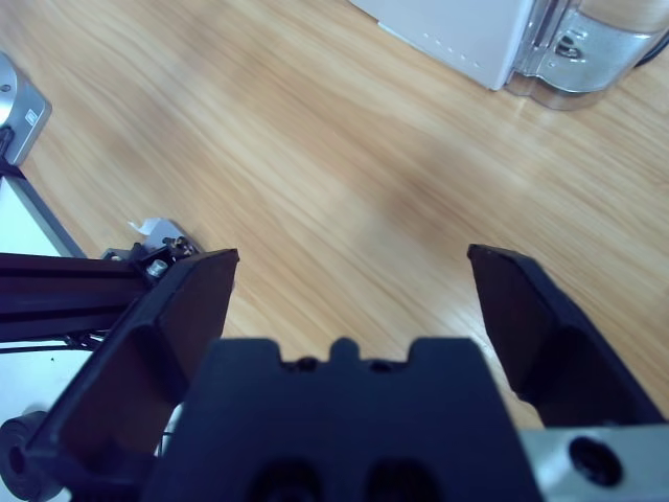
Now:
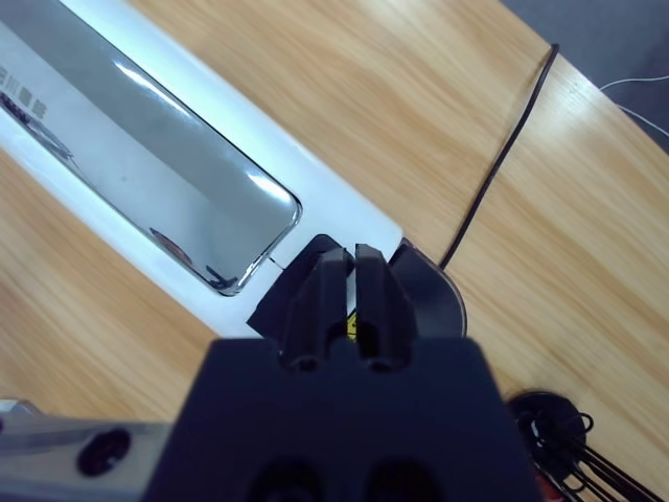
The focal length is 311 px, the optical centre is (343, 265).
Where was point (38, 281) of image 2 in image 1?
[188, 92]
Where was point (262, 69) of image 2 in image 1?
out of view
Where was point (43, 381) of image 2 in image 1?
[187, 195]
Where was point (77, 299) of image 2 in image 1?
[225, 103]
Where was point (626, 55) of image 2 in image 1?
out of view
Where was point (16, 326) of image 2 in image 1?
[164, 141]
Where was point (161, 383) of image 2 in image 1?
[309, 185]
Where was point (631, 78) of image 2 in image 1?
out of view
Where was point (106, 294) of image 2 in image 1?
[253, 93]
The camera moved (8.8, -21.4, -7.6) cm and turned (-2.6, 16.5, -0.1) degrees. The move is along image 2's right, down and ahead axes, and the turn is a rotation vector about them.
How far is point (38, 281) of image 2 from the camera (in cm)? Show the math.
Same point in image 1: (188, 92)
Lens distortion: too large to triangulate
Depth by eye ≈ 33.3 cm
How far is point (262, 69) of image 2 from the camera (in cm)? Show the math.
Same point in image 1: out of view, so can't triangulate
Depth by eye ≈ 33.7 cm
